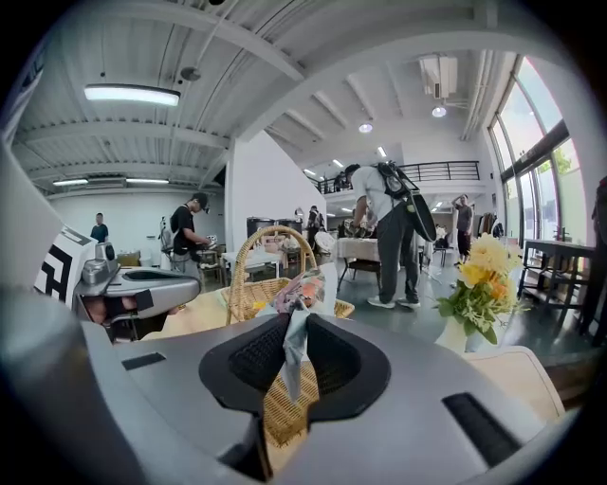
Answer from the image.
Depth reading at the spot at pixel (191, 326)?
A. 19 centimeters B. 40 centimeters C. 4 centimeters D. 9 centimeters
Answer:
B.
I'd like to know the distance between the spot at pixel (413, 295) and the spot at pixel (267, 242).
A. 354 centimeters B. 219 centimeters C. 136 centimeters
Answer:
B.
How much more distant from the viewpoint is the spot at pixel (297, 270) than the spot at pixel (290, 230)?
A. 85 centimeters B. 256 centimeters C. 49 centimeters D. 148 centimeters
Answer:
B.
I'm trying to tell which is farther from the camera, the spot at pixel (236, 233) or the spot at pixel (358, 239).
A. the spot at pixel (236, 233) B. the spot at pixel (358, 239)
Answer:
A.
